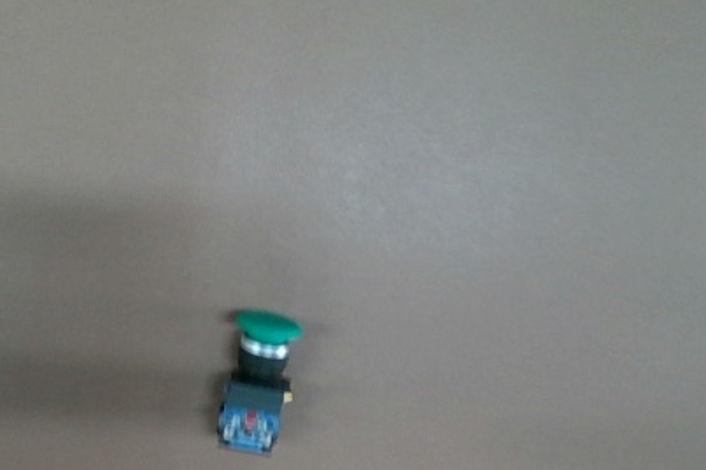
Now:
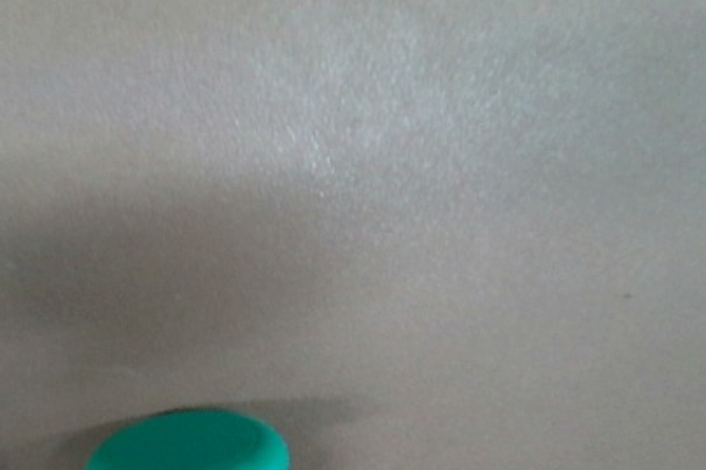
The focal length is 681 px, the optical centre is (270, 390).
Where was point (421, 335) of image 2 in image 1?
[358, 309]
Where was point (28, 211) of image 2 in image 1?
[239, 227]
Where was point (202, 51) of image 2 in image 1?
[312, 194]
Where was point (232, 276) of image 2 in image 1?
[299, 269]
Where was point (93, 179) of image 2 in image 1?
[263, 223]
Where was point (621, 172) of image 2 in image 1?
[442, 273]
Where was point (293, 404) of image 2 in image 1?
[306, 320]
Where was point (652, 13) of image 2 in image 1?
[463, 223]
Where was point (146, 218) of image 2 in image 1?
[276, 241]
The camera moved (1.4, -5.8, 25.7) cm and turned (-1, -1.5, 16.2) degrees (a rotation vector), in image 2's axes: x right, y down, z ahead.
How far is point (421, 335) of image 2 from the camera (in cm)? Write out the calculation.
Same point in image 1: (358, 309)
Lens distortion: small
With the camera's turn undone = (358, 309) rotated by (1, 1.5, -16.2) degrees = (348, 273)
Shift in x = 348 − 421 = -73 px
Pixels from centre = 348 − 270 = 78 px
Depth = (focal length × move right − pixels from centre × move ahead) ÷ shift = (681 × 1.4 − 78 × 25.7) ÷ (-73) = (953.4 − 2004.6) ÷ (-73) = -1051.2 ÷ (-73) = 14.4 cm
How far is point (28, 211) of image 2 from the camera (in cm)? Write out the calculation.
Same point in image 1: (239, 227)
Lens distortion: small
With the camera's turn undone = (239, 227) rotated by (1, 1.5, -16.2) degrees = (211, 228)
Shift in x = 211 − 28 = 183 px
Pixels from centre = 211 − 270 = -59 px
Depth = (focal length × move right − pixels from centre × move ahead) ÷ shift = (681 × 1.4 − (-59) × 25.7) ÷ 183 = (953.4 − (-1516.3)) ÷ 183 = 2469.7 ÷ 183 = 13.5 cm
